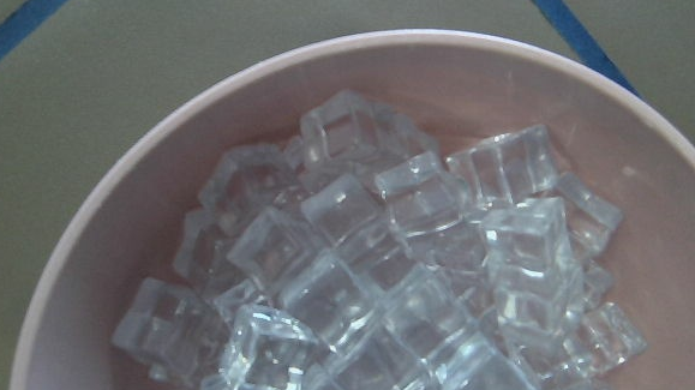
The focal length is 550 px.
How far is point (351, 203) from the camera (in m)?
0.176
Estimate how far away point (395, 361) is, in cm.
17.7
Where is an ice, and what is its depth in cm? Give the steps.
Position in the image: (507, 168)
Edges: (466, 180), (551, 157)
Apparent span = √((551 − 466)² + (180 − 157)²) = 88 px
True span ≈ 2.6 cm
Depth = focal length × true span ÷ apparent span = 550 × 2.6 ÷ 88 = 16.2 cm
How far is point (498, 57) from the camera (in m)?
0.138
